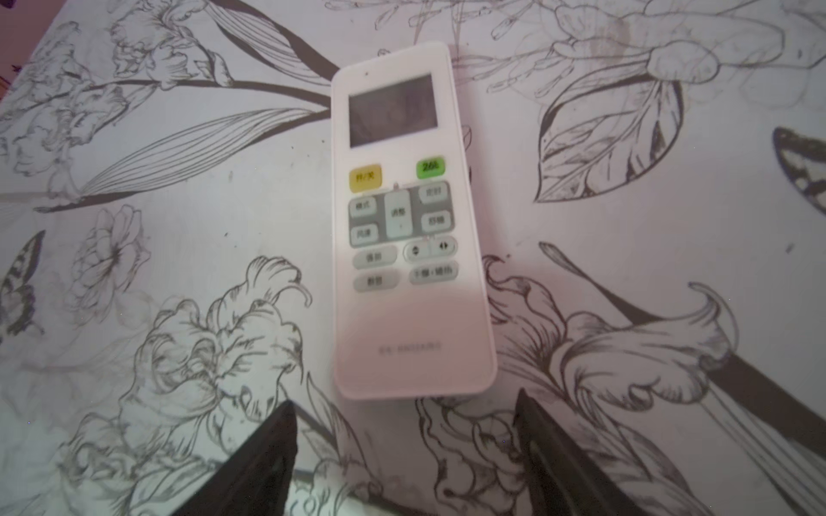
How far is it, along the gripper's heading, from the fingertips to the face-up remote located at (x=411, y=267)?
1.1 in.
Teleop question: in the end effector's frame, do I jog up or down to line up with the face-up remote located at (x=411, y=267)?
Up.
